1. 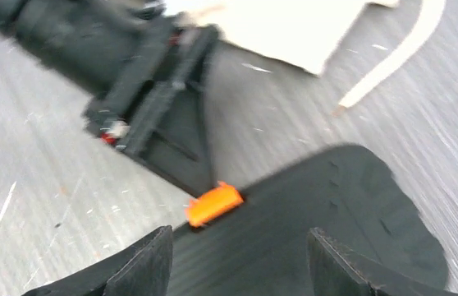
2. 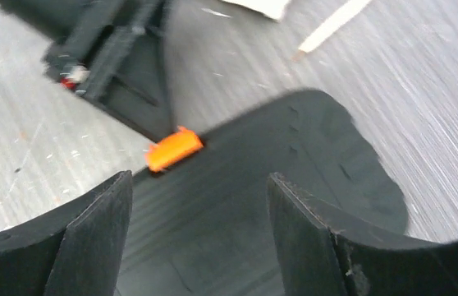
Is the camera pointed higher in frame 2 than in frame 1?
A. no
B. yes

A. no

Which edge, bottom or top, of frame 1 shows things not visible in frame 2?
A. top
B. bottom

A. top

